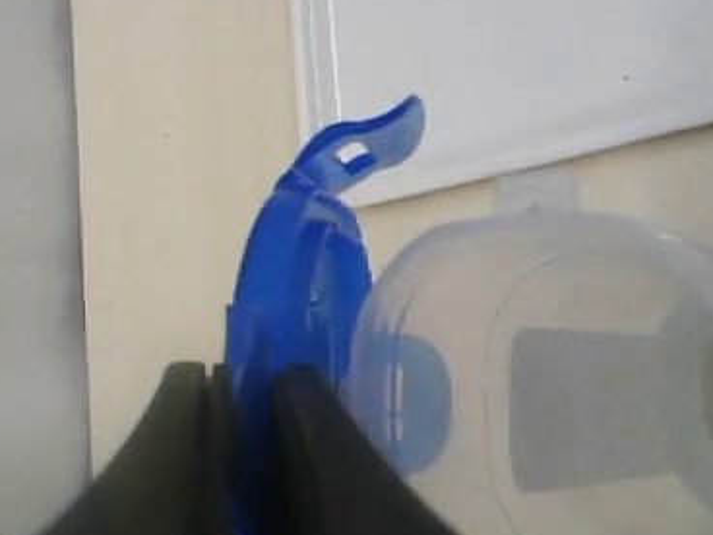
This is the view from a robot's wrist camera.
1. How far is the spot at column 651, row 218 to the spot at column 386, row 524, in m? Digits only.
0.270
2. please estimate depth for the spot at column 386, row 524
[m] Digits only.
0.083
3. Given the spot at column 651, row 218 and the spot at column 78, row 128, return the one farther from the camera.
spot at column 78, row 128
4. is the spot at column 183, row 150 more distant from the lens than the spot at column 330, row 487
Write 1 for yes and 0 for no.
1
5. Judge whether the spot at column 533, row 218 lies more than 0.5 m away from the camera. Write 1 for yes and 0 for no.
0
